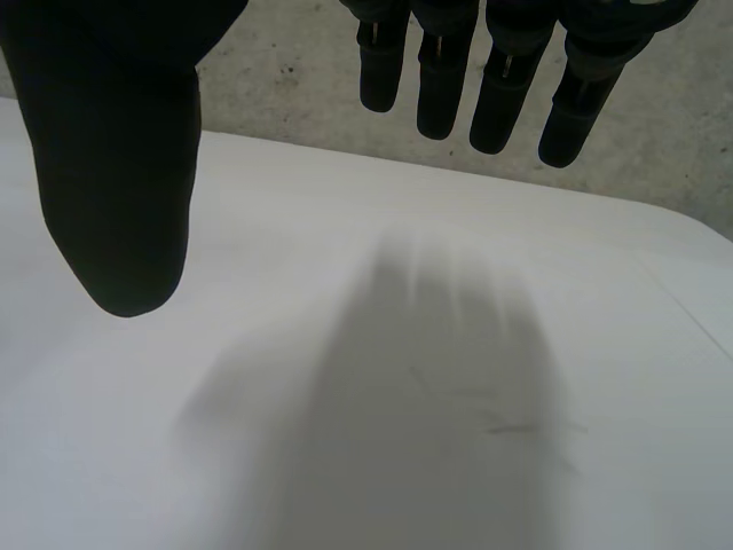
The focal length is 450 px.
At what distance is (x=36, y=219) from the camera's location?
0.246 m

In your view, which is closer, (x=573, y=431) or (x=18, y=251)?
(x=573, y=431)

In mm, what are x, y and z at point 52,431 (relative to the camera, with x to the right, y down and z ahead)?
(-88, 46, 127)

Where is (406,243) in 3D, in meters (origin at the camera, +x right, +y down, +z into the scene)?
(0.027, -0.018, 0.285)

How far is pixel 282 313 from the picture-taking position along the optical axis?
0.643 feet

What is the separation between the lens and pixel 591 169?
0.481 metres

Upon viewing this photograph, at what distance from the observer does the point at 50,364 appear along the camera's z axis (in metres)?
0.150

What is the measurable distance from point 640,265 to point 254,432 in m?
0.287

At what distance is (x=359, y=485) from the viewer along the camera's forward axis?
125 mm

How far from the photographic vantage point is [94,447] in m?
0.124

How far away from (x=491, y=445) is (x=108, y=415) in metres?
0.119

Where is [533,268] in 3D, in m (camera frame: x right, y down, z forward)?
(0.104, -0.002, 0.276)

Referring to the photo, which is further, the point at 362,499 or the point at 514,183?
the point at 514,183

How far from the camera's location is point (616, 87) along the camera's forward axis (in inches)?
17.49

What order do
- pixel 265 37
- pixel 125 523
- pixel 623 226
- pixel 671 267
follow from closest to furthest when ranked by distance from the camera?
pixel 125 523 < pixel 671 267 < pixel 623 226 < pixel 265 37

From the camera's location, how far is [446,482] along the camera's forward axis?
12.9 cm

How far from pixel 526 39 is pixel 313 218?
0.676 ft

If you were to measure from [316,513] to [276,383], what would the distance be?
51mm

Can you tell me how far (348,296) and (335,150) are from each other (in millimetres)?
329

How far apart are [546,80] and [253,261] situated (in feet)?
1.223

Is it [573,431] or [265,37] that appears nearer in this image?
[573,431]

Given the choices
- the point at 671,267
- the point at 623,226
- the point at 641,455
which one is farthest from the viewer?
the point at 623,226

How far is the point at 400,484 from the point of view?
127mm
